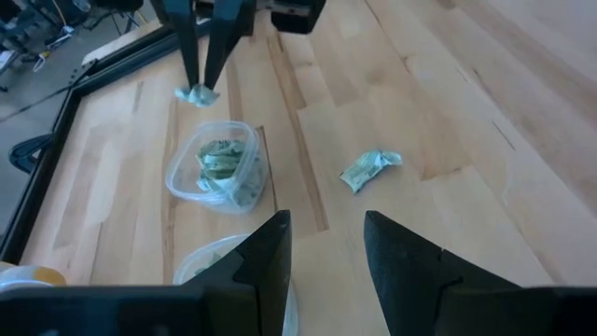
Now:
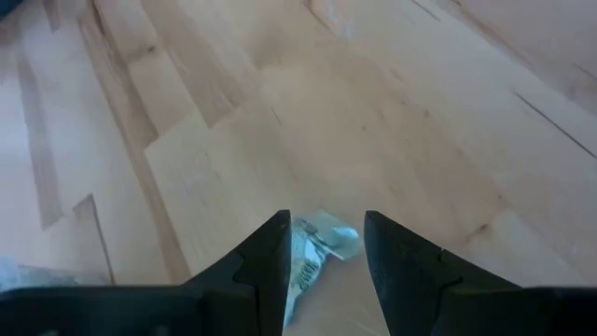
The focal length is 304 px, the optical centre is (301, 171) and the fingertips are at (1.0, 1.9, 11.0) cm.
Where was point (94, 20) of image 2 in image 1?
[277, 42]
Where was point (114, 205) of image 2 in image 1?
[275, 132]
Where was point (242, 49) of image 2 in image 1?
[362, 74]
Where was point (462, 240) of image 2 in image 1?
[446, 172]
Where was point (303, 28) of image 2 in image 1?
[398, 71]
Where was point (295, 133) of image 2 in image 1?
[381, 117]
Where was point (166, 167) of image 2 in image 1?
[308, 120]
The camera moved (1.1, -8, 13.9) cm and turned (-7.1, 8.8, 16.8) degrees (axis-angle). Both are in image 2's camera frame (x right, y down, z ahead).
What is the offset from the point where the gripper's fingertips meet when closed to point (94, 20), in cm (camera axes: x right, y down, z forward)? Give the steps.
Same point in image 1: (277, 42)
Lens distortion: small
Without the rotation = (277, 42) rotated by (7.1, -8.8, -16.8) degrees = (180, 11)
Parallax in x = 180 - 94 = 86 px
Pixels from centre = 180 - 301 = -121 px
Depth = (focal length · move right - pixels from centre · move ahead) / parallax = (304 · 1.1 - (-121) · 13.9) / 86 = (334.4 - (-1681.9)) / 86 = 2016.3 / 86 = 23.4 cm
Right of the camera ≈ -16.2 cm
Down from the camera ≈ -11.9 cm
From the fingertips = (right, down, depth) - fingertips = (-16.2, -11.9, 23.4) - (1.0, 1.9, 11.0) = (-17.2, -13.8, 12.4) cm
Between the fingers? no
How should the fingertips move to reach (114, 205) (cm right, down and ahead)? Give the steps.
Same point in image 1: (275, 132)
Lens distortion: small
Without the rotation = (275, 132) rotated by (7.1, -8.8, -16.8) degrees = (210, 108)
Parallax in y = 108 - 205 = -97 px
Pixels from centre = 108 - 171 = -63 px
Depth = (focal length · move down - pixels from centre · move ahead) / parallax = (304 · (-8) - (-63) · 13.9) / (-97) = (-2432 - (-875.7)) / (-97) = -1556.3 / (-97) = 16.0 cm
Right of the camera ≈ -10.0 cm
Down from the camera ≈ 1.8 cm
From the fingertips = (right, down, depth) - fingertips = (-10.0, 1.8, 16.0) - (1.0, 1.9, 11.0) = (-11.0, -0.1, 5.0) cm
Between the fingers? no
